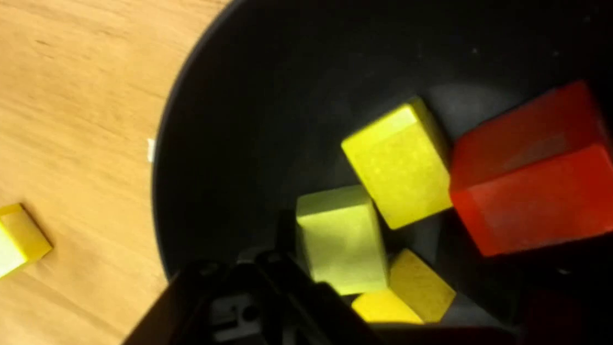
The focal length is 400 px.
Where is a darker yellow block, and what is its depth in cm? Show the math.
Position in the image: (422, 286)
Edges: (391, 262), (445, 312)
Size in pixels = sqrt((445 - 391)^2 + (312 - 262)^2) = 74 px
Actual size ≈ 2.9 cm
Depth = focal length * actual size / size in pixels = 400 * 2.9 / 74 = 15.7 cm
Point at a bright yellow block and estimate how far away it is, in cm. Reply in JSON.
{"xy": [399, 165], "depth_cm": 13.8}
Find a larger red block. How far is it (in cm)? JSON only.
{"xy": [545, 171], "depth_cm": 10.2}
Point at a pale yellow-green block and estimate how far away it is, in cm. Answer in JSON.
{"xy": [342, 248], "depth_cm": 15.3}
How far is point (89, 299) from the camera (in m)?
0.299
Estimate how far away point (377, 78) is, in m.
0.146
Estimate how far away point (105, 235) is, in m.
0.259
